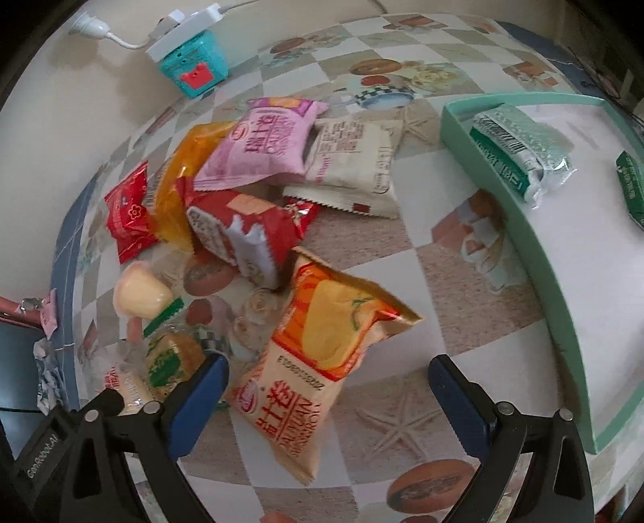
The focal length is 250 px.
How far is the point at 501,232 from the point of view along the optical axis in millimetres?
117

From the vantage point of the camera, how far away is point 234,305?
15.0cm

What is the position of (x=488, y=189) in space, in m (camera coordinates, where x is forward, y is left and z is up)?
(0.114, -0.094, 0.055)

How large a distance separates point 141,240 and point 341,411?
0.22m

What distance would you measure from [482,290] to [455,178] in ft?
0.24

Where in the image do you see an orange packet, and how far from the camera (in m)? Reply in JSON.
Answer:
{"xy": [318, 358], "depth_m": 0.094}

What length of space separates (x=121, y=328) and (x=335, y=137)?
0.26 m

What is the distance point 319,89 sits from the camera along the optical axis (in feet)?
0.59

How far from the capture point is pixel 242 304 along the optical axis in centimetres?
14.9

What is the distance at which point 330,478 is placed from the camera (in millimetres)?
111

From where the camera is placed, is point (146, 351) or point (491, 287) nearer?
point (491, 287)

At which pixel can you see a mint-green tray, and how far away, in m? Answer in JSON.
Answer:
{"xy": [523, 225], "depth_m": 0.092}

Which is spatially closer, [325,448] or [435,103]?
[325,448]

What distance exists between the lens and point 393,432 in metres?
0.11

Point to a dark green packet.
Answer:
(632, 189)

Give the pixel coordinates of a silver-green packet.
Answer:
(523, 155)

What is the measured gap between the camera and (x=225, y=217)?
0.370ft

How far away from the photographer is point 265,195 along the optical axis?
5.33 inches

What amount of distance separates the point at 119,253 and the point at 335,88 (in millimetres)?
268

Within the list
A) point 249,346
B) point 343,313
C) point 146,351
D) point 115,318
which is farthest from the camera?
point 115,318

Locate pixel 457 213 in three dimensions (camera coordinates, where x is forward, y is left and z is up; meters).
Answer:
(0.127, -0.077, 0.041)

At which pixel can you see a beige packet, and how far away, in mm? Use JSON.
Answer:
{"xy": [354, 165], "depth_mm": 129}

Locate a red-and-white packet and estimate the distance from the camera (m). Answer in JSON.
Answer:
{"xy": [242, 229], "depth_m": 0.107}
